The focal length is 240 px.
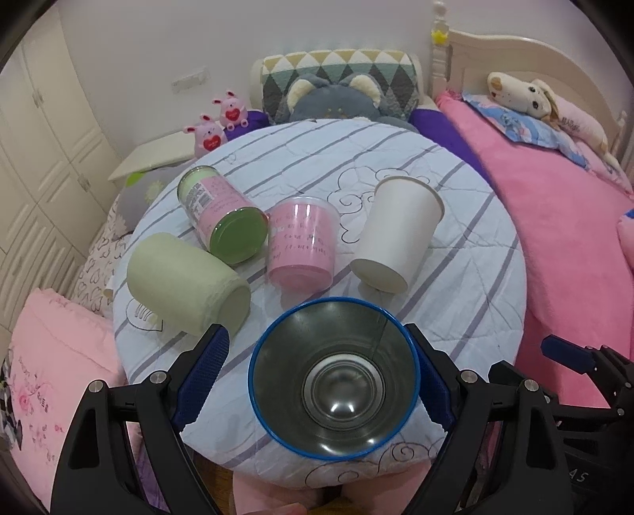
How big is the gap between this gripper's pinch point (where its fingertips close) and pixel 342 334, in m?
0.023

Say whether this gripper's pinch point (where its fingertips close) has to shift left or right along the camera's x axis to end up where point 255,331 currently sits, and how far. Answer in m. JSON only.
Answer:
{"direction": "left", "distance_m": 0.050}

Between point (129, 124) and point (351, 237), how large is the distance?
6.169 ft

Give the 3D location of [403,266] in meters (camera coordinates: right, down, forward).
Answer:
(0.069, 0.004, 0.176)

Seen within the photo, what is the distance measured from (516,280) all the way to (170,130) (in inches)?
70.75

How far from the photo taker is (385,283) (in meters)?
0.197

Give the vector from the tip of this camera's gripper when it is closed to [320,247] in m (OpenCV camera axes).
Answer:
(0.007, -0.045, 0.066)

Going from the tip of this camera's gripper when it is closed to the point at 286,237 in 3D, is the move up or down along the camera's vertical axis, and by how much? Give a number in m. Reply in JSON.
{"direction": "up", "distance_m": 0.053}

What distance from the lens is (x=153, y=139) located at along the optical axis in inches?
51.03

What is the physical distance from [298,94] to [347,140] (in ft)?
2.013

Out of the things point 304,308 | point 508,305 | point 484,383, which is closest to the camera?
point 484,383

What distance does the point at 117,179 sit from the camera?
1.117 metres

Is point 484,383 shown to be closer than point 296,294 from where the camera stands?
Yes

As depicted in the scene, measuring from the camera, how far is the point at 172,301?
0.550 ft

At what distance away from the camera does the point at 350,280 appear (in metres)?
0.226

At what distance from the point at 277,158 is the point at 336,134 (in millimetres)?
120

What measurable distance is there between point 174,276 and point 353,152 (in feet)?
1.011

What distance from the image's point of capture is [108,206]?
139.8cm

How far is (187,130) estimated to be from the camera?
59.4 centimetres

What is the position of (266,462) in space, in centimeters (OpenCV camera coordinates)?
(-3.5, 15.8, 14.0)

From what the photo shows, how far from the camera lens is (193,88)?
100.9cm

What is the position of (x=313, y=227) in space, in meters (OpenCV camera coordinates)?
(0.001, -0.027, 0.201)

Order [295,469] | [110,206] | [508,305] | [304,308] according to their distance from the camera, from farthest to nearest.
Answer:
[110,206] → [508,305] → [295,469] → [304,308]

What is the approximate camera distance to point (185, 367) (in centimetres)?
7.6

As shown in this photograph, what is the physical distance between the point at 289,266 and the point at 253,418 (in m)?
0.127

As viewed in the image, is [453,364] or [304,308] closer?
[453,364]

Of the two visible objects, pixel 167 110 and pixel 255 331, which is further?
pixel 167 110
